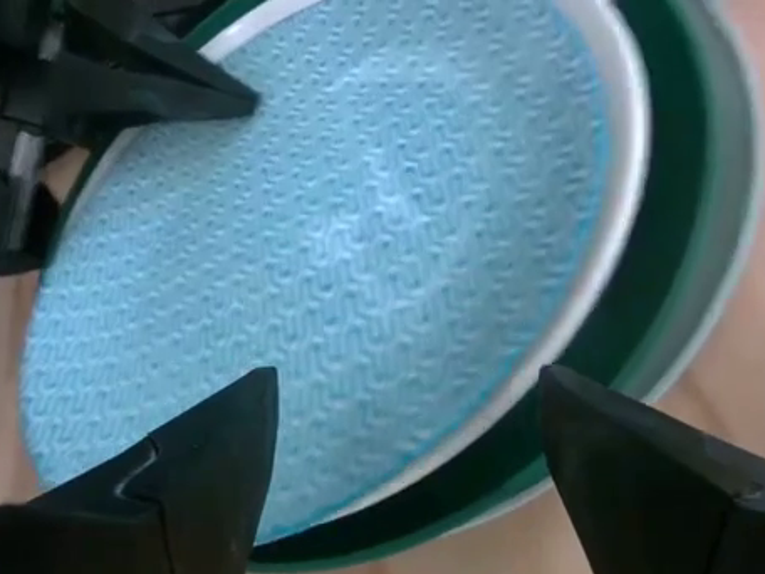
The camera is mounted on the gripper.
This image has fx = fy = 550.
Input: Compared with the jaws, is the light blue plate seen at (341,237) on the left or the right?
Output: left
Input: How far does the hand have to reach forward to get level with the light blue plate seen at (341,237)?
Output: 89 millimetres
